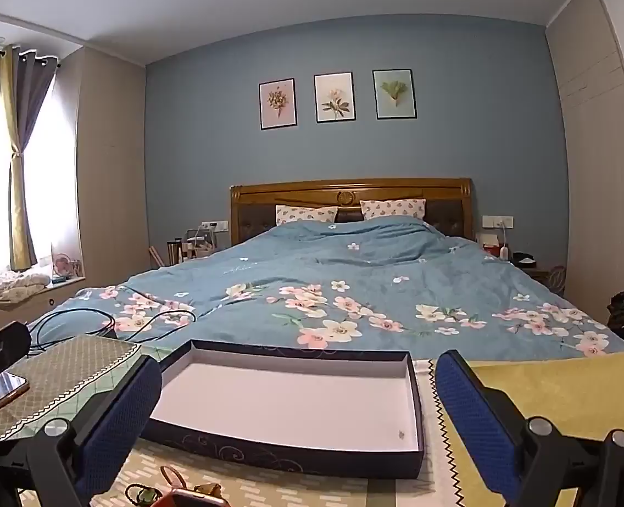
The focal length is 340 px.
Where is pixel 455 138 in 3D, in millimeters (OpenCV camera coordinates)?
(1052, -839, 2209)

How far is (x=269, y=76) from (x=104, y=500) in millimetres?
2807

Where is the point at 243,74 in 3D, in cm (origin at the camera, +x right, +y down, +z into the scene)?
(-56.0, -150.5, 250.3)

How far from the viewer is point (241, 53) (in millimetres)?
2474

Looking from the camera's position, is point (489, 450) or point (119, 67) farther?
point (119, 67)

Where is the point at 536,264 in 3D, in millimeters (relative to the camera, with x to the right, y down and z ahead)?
(1737, 70, 2185)

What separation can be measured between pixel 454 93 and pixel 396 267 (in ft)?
5.274

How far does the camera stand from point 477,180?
2218 mm

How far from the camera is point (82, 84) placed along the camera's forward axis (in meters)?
1.972

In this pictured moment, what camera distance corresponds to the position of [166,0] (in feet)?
5.554

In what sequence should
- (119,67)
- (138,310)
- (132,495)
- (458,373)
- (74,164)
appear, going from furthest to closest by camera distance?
1. (119,67)
2. (74,164)
3. (138,310)
4. (132,495)
5. (458,373)

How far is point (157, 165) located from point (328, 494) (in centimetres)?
313.9

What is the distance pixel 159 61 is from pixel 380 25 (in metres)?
2.083

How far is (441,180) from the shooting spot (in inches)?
87.67

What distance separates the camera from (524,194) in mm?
2140

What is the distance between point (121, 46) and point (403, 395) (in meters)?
3.198

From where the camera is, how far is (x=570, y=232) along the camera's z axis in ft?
6.679

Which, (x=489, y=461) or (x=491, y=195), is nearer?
(x=489, y=461)

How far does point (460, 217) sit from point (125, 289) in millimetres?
2067

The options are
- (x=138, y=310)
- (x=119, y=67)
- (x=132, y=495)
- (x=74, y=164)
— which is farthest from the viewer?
(x=119, y=67)

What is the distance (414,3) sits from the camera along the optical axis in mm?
1955

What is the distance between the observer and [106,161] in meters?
2.358

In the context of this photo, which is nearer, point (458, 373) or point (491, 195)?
point (458, 373)
